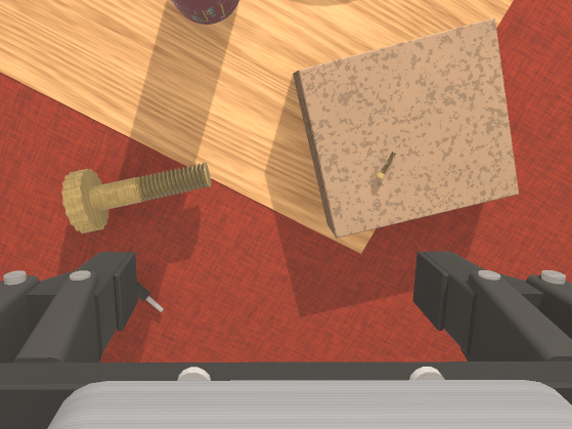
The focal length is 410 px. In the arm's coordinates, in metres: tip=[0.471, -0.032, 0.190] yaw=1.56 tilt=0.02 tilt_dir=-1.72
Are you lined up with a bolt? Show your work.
Bolt: at (386, 166)
Spot straight below the gripper: (258, 166)
Offset right in the picture ~ 0.089 m
Offset up in the picture ~ 0.006 m
Picture right, in the arm's axes = (cos(yaw), sin(yaw)) = (cos(1.56), sin(1.56)) = (0.011, 1.000)
Picture up, in the arm's axes = (-sin(yaw), cos(yaw)) = (-1.000, 0.011)
Move = offset right * picture right + offset up * picture up = 0.089 * (0.011, 1.000) + 0.006 * (-1.000, 0.011) = (-0.005, 0.089) m
Goal = tip + move = (0.471, -0.032) + (-0.005, 0.089) = (0.466, 0.057) m
Length of the move = sqrt((-0.005)**2 + 0.089**2) = 0.089 m
Lined up (within 0.02 m)? 0.089 >= 0.02, so no
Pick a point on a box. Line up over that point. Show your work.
Box: at (414, 120)
Spot straight below the gripper: (258, 166)
Offset right in the picture ~ 0.109 m
Offset up in the picture ~ 0.038 m
Picture right, in the arm's axes = (cos(yaw), sin(yaw)) = (cos(1.56), sin(1.56)) = (0.011, 1.000)
Picture up, in the arm's axes = (-sin(yaw), cos(yaw)) = (-1.000, 0.011)
Move = offset right * picture right + offset up * picture up = 0.109 * (0.011, 1.000) + 0.038 * (-1.000, 0.011) = (-0.037, 0.109) m
Goal = tip + move = (0.471, -0.032) + (-0.037, 0.109) = (0.434, 0.077) m
Length of the move = sqrt((-0.037)**2 + 0.109**2) = 0.115 m
Already lined up (within 0.02 m)? 0.115 >= 0.02, so no
